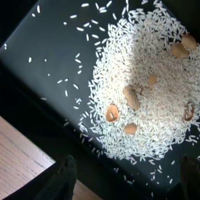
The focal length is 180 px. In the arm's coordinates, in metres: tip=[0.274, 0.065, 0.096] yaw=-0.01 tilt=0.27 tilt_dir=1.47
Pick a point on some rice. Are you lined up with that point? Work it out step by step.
Rice: at (153, 105)
Spot straight below the gripper: (123, 113)
Gap right in the image ≈ 0.032 m
Gap up in the image ≈ 0.009 m
Image right, in the arm's axes = (cos(yaw), sin(yaw)) = (cos(-0.01), sin(-0.01)) = (1.000, -0.010)
Image up, in the arm's axes = (-sin(yaw), cos(yaw)) = (0.010, 1.000)
Move = gap right × image right + gap up × image up = 0.032 × (1.000, -0.010) + 0.009 × (0.010, 1.000) = (0.032, 0.009) m
Goal = tip + move = (0.274, 0.065) + (0.032, 0.009) = (0.306, 0.074) m
Distance to move = √(0.032² + 0.009²) = 0.033 m
Lined up (within 0.02 m)? 0.033 ≥ 0.02, so no
